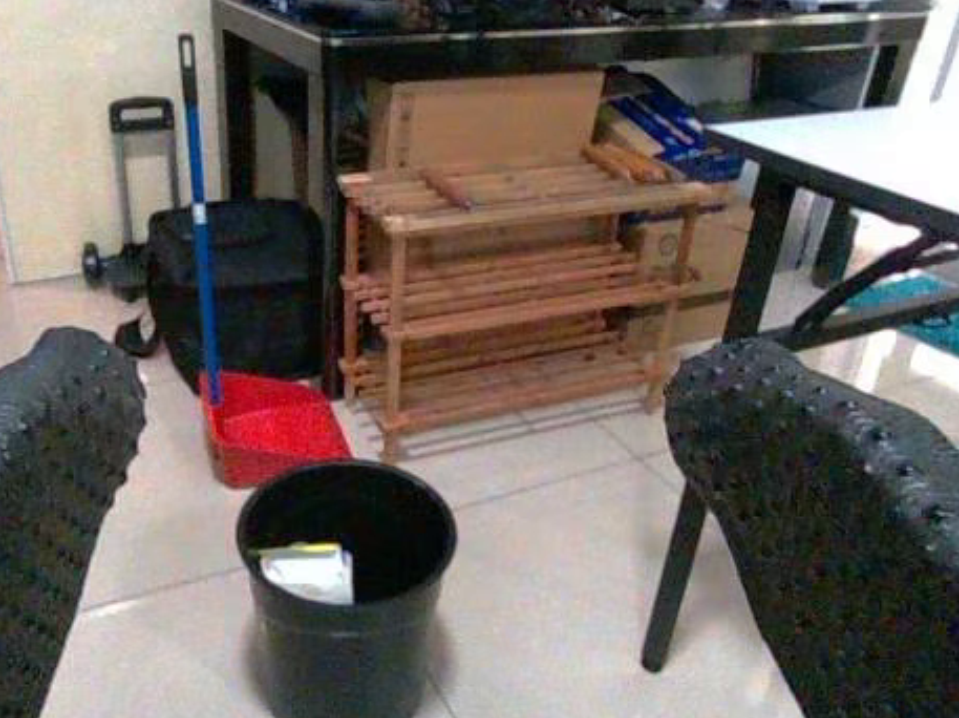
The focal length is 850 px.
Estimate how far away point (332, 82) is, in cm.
134.1
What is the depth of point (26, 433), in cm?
7.5
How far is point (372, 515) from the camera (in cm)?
103.5
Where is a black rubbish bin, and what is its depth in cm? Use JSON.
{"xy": [343, 666], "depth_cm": 87.4}
